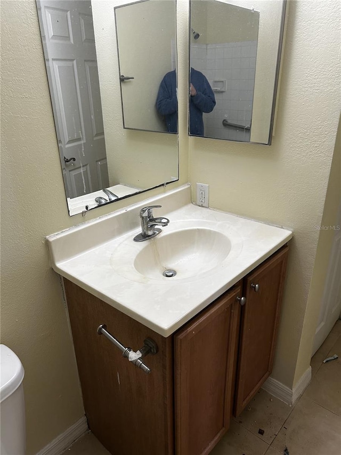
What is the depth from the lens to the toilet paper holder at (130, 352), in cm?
92.6
